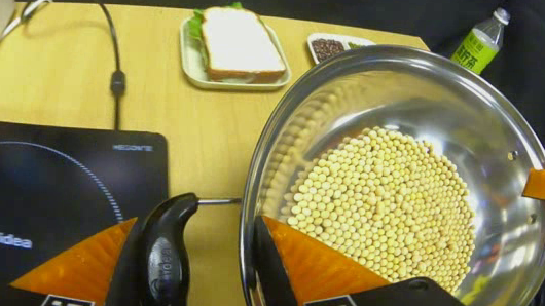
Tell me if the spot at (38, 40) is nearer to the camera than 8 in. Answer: No.
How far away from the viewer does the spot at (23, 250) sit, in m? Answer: ~0.173 m.
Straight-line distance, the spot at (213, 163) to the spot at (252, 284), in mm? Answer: ~210 mm.
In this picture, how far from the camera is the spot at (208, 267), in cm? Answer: ~25.9 cm.
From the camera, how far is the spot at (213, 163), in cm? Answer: ~32.2 cm.
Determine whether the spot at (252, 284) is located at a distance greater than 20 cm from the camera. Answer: No.
